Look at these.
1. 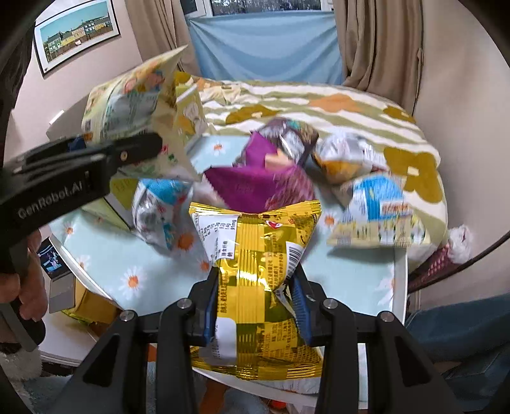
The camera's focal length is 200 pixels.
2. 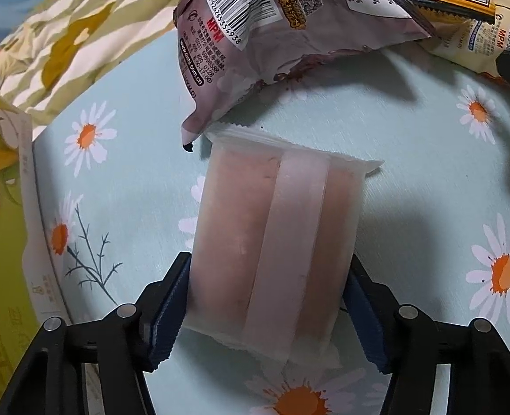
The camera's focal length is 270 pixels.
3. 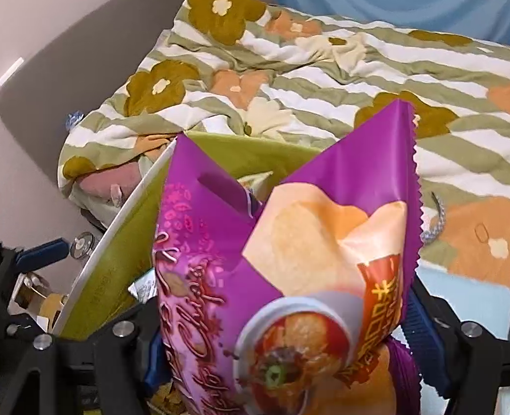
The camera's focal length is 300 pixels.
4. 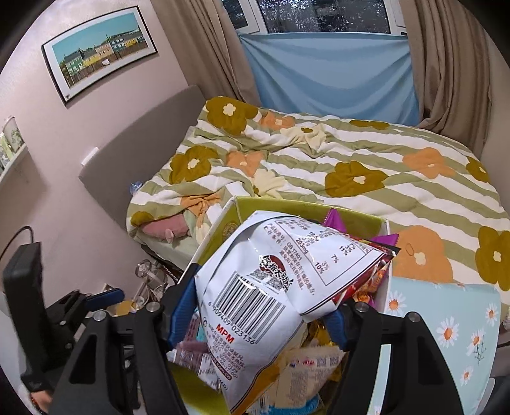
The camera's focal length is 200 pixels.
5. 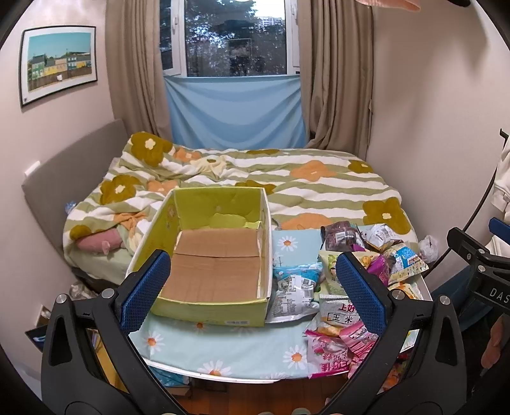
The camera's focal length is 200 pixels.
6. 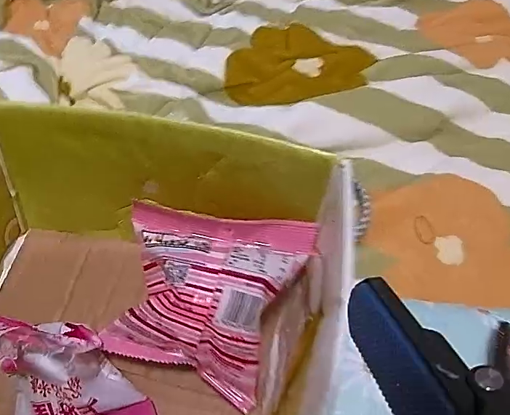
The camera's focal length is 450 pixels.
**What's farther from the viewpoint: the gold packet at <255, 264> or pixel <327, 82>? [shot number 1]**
Pixel <327, 82> sits farther back.

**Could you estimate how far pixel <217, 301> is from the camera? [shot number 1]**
8.5 centimetres, roughly.

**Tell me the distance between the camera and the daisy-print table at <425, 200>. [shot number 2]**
It's 11.3 centimetres away.

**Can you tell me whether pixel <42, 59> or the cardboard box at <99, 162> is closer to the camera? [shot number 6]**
I'd say the cardboard box at <99, 162>.

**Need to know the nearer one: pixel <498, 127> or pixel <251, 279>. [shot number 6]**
The closer one is pixel <251, 279>.

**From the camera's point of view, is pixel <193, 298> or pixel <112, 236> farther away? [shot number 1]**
It would be pixel <112, 236>.

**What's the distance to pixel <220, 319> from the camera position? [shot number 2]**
The camera is 9.6 centimetres from pixel <220, 319>.

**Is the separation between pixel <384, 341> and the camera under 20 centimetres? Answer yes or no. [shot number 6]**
Yes.

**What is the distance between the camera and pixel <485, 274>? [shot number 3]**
40.1 centimetres.

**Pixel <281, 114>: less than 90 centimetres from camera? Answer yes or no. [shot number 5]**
No.

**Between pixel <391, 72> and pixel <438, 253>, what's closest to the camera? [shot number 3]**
pixel <438, 253>

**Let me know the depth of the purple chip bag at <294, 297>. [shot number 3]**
It's roughly 6.5 centimetres from the lens.

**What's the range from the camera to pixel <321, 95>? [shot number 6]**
It's roughly 67.3 centimetres from the lens.

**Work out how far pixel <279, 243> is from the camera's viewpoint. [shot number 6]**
The camera is 28.6 centimetres from pixel <279, 243>.

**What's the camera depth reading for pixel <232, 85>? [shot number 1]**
103.0 centimetres or so.

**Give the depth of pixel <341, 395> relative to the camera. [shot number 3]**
Roughly 7.7 centimetres from the viewpoint.

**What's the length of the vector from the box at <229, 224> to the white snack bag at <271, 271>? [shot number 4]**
Somewhere around 25.2 centimetres.

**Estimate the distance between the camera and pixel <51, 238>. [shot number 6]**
Around 33.9 centimetres.

